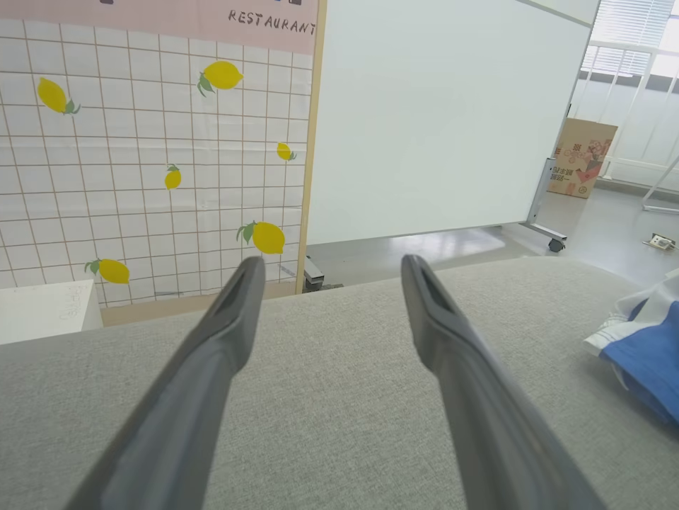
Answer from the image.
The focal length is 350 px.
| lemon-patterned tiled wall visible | yes |
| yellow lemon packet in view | no |
